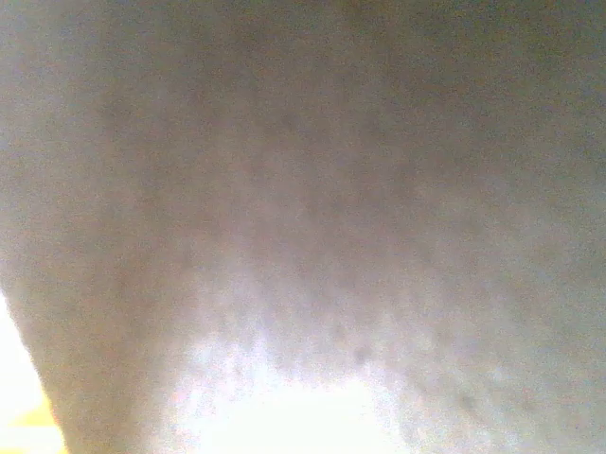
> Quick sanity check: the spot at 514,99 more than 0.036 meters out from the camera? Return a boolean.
False
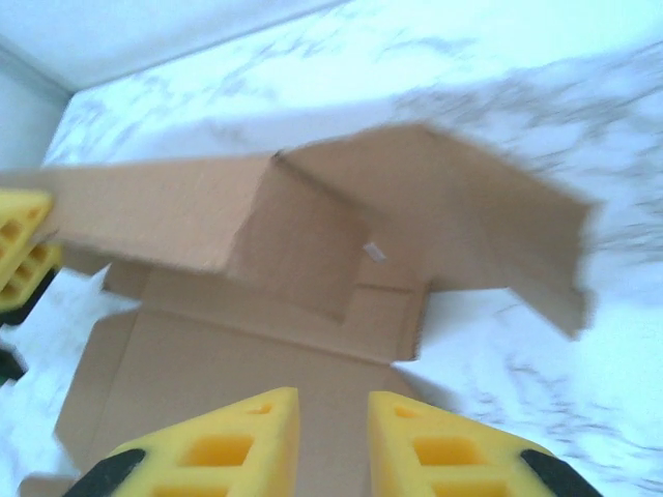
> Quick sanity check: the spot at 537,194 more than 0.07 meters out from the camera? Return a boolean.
True
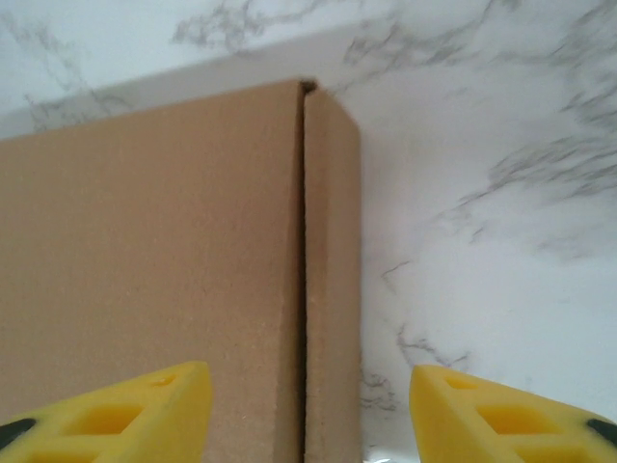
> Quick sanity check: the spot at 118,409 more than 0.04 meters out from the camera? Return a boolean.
True
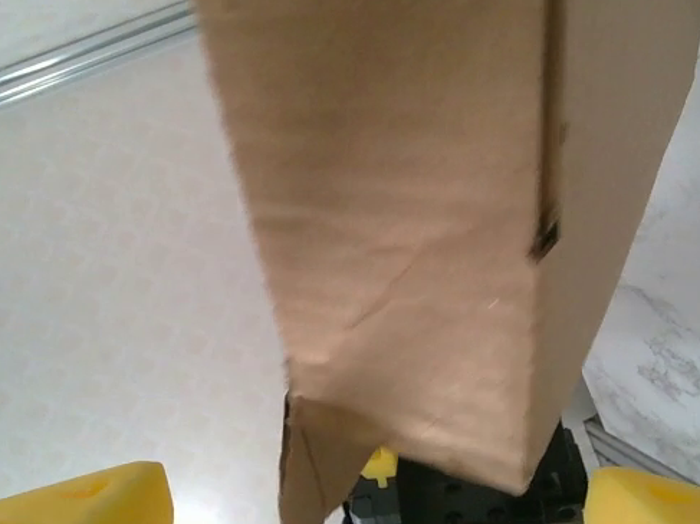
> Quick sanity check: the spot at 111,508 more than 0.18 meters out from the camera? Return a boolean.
False
